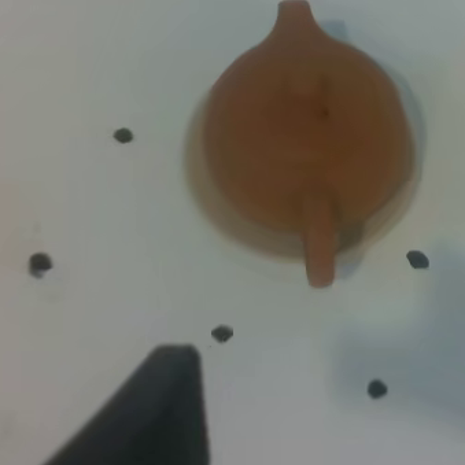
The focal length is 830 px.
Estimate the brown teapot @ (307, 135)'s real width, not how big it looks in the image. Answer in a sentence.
It measures about 100 mm.
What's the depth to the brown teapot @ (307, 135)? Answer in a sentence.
I'd estimate 369 mm.
